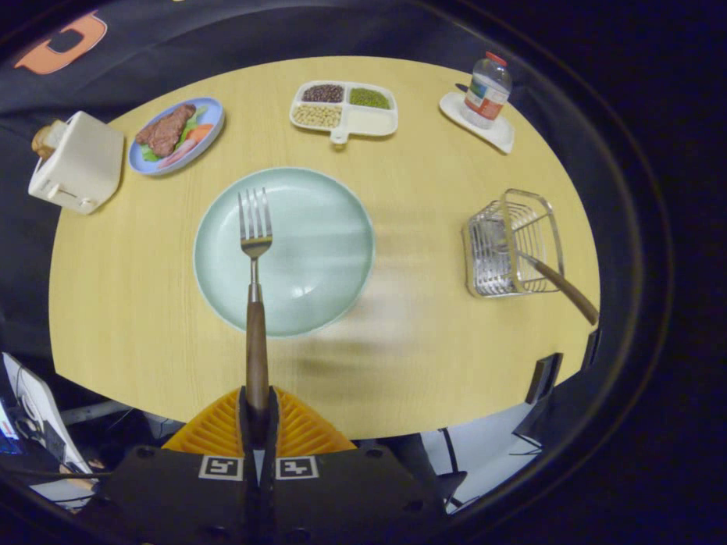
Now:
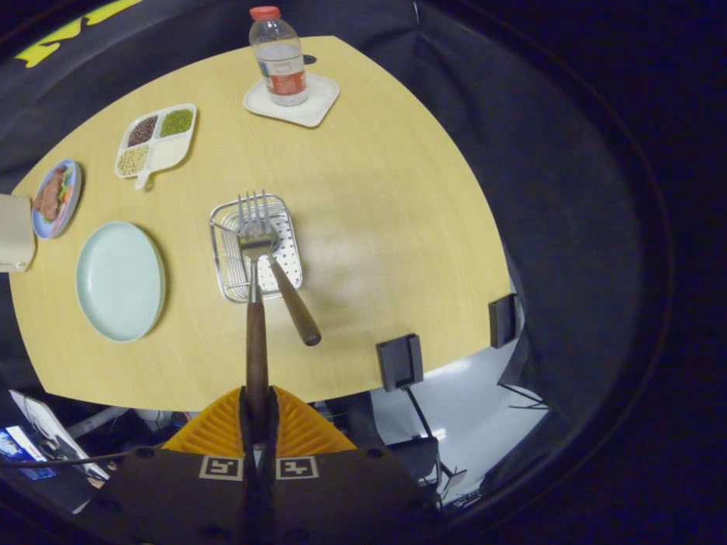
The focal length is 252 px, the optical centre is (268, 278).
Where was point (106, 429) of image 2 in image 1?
[107, 423]
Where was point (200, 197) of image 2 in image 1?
[413, 176]
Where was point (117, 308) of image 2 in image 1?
[261, 281]
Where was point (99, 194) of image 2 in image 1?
[252, 140]
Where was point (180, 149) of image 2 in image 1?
[385, 123]
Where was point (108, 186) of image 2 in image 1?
[269, 134]
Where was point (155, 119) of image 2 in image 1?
[338, 87]
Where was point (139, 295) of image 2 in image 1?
[312, 269]
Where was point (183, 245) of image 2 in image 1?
[393, 220]
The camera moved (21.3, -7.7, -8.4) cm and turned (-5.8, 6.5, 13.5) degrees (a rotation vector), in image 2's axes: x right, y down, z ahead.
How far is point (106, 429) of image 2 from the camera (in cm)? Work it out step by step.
Match in image 1: (107, 423)
Lens distortion: too large to triangulate
Depth by eye ≈ 93.3 cm
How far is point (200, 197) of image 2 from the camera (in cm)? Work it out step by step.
Match in image 1: (413, 176)
Lens distortion: too large to triangulate
Depth by eye ≈ 34.0 cm
